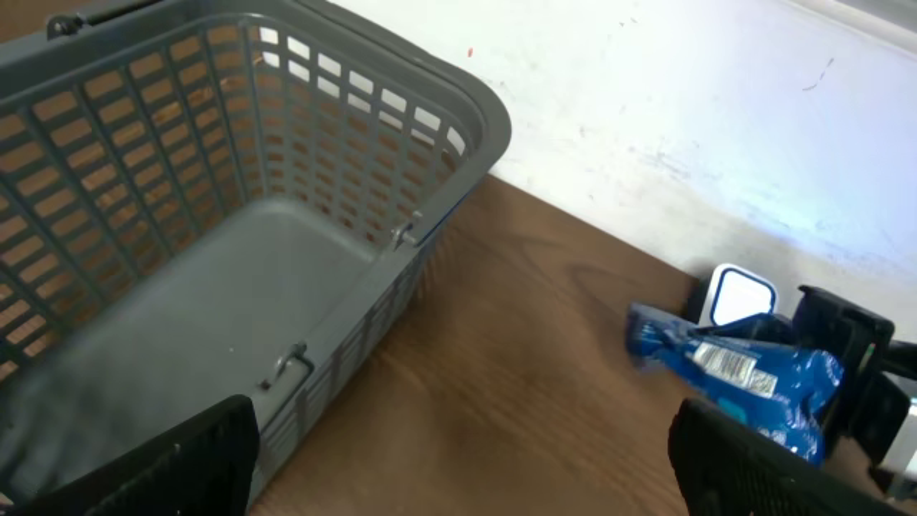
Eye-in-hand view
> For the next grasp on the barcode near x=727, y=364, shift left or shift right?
right
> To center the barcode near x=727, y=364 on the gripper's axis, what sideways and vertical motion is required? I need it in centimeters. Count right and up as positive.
[14.9, -9.5]
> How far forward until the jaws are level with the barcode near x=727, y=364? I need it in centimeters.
13.6
